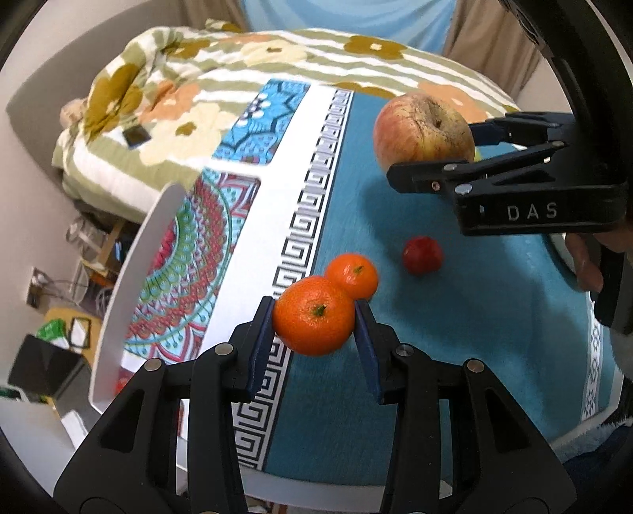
Seen from the camera, the blue cloth near [475, 336] lies further off than the orange mandarin near [313, 315] by about 6.0 cm.
The segment joining the orange mandarin near [313, 315] and the blue cloth near [475, 336] has a length of 15.3 cm.
In the depth comparison of the spot at pixel [469, 154] and the small red fruit near [422, 255], the closer one is the spot at pixel [469, 154].
